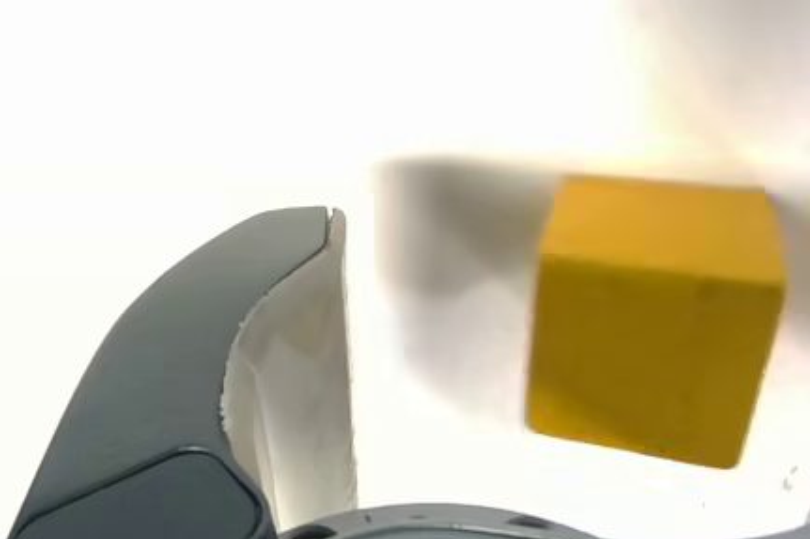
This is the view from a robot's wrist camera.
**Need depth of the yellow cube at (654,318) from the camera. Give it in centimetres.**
About 12.1 centimetres

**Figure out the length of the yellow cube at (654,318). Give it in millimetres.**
About 52 millimetres

